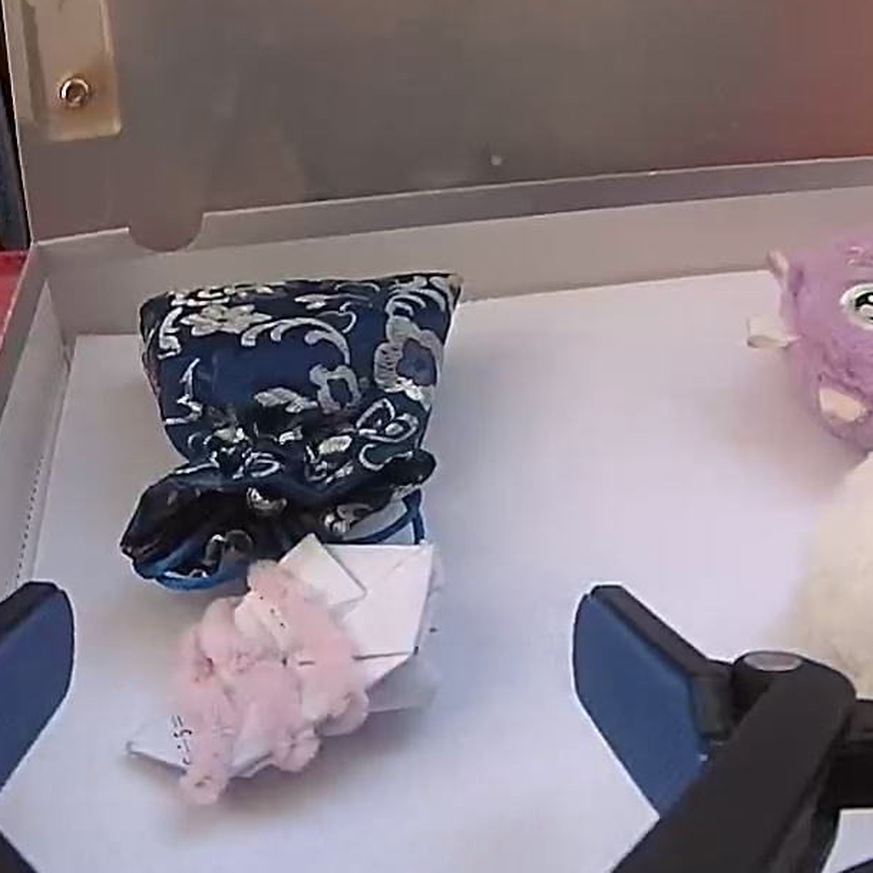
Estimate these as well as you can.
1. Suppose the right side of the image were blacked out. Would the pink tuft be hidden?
no
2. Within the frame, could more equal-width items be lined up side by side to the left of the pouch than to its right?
no
